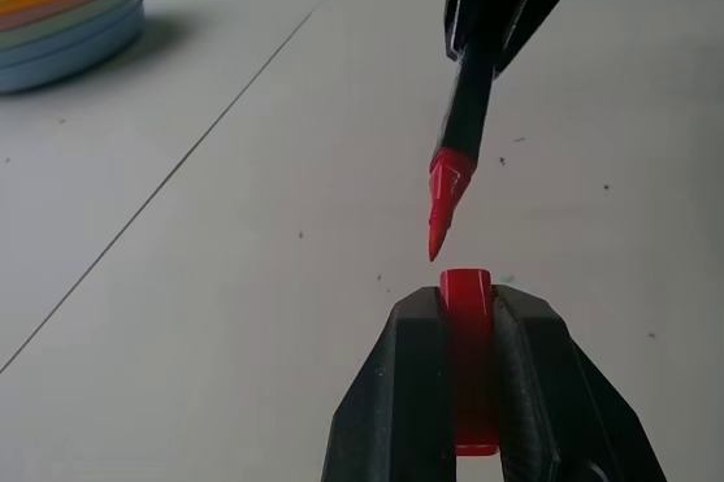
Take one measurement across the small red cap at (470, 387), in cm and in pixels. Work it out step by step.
Actual size ~ 3.3 cm
Endpoints: (465, 269), (473, 455)
Size in the image = sqrt((473 - 465)**2 + (455 - 269)**2) = 186 px
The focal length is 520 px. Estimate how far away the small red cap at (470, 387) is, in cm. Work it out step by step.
Distance from the camera = focal length * actual size / size in the image = 520 * 3.3 / 186 = 9.2 cm
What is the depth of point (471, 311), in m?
0.09
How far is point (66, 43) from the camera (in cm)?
39.3
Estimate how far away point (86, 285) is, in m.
0.23
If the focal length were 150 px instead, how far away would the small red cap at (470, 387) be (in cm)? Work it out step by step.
Distance from the camera = focal length * actual size / size in the image = 150 * 3.3 / 186 = 2.7 cm
